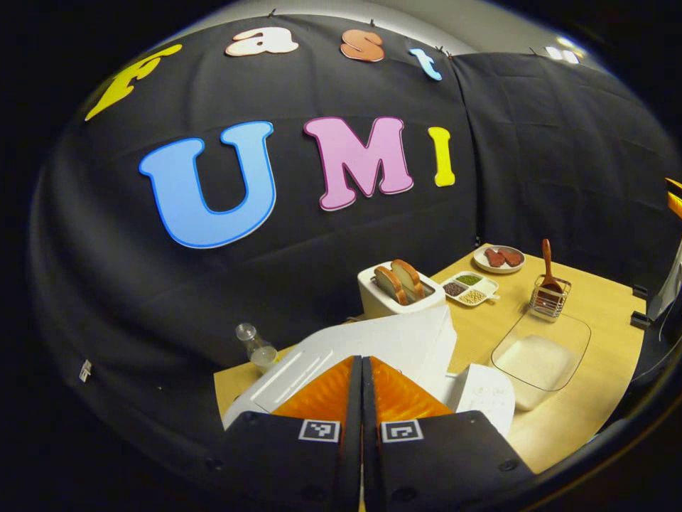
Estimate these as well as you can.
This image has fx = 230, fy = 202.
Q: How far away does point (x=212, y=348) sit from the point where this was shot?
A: Approximately 49.8 centimeters
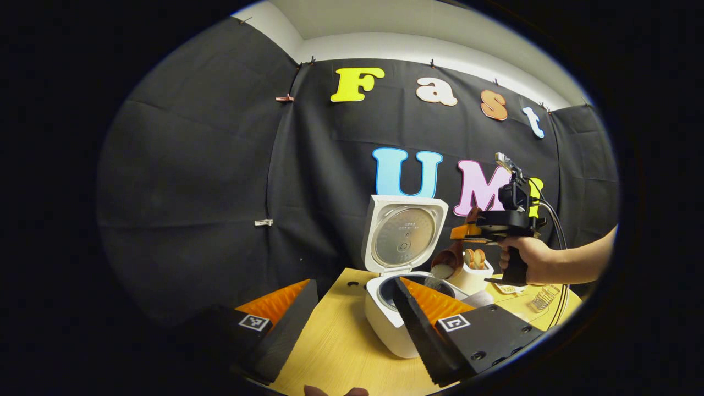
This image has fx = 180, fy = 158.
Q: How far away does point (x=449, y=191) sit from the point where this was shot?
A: Approximately 72.8 centimeters
